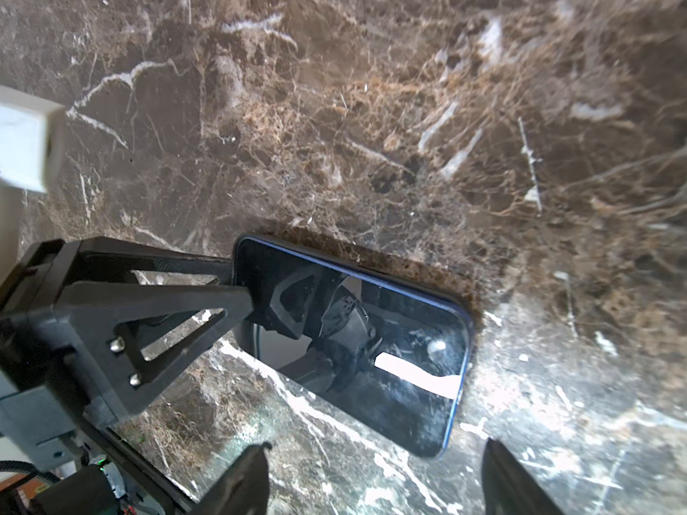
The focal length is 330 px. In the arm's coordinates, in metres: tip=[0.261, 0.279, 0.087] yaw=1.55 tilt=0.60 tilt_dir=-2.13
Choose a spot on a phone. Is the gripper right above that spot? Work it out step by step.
Phone: pixel (366, 337)
Spot straight below the gripper: (446, 366)
Error right in the image ≈ -0.042 m
Error up in the image ≈ 0.005 m
Image right, in the arm's axes = (cos(yaw), sin(yaw)) = (cos(1.55), sin(1.55)) = (0.021, 1.000)
Image up, in the arm's axes = (-sin(yaw), cos(yaw)) = (-1.000, 0.021)
Move = error right × image right + error up × image up = -0.042 × (0.021, 1.000) + 0.005 × (-1.000, 0.021) = (-0.006, -0.042) m
Target = tip + move = (0.261, 0.279) + (-0.006, -0.042) = (0.255, 0.237) m
Distance to move = √((-0.006)² + (-0.042)²) = 0.042 m
Lined up (within 0.02 m)? 0.042 ≥ 0.02, so no
